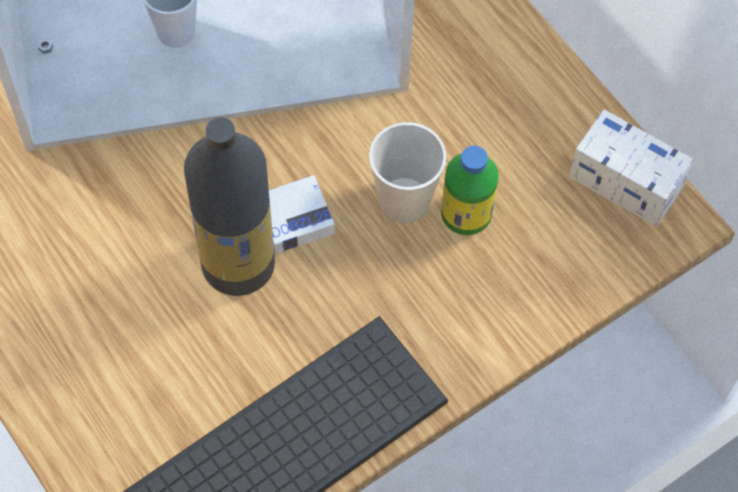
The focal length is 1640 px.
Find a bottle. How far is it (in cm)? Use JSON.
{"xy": [231, 209], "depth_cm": 173.6}
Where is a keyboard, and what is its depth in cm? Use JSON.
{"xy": [310, 423], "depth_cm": 184.5}
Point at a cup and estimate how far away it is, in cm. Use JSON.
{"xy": [407, 167], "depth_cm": 198.0}
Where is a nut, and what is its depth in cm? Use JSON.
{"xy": [45, 43], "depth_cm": 206.5}
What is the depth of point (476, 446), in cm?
275.8
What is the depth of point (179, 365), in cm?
189.2
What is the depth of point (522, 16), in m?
2.111
